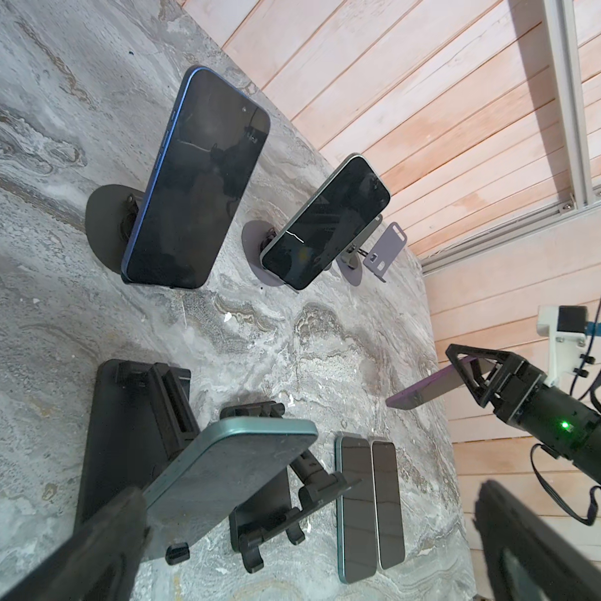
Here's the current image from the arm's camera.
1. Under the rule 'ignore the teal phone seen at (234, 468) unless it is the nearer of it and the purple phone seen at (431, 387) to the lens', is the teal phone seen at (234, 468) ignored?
no
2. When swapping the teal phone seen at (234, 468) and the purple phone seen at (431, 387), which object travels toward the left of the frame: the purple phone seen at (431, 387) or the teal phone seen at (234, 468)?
the purple phone
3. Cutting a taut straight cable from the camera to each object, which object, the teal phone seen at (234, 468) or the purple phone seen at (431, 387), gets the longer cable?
the purple phone
